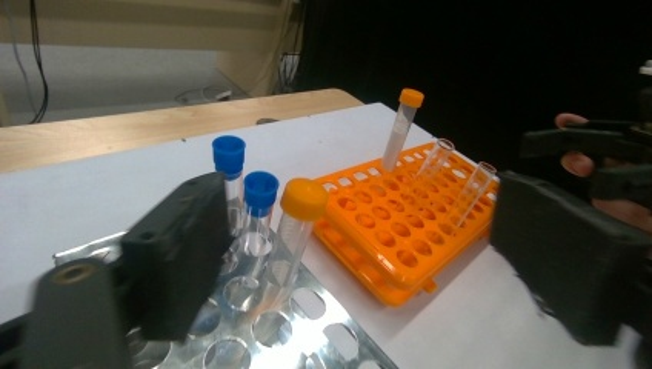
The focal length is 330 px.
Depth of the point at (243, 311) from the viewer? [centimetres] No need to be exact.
The point at (243, 311) sits about 16 cm away.
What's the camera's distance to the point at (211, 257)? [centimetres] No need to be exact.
Depth: 9 cm.
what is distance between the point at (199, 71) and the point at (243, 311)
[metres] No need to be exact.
I get 2.22 m.
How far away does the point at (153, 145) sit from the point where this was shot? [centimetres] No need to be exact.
Roughly 35 cm.
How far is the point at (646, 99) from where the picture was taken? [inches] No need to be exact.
11 in or so.
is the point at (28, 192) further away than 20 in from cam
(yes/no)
no
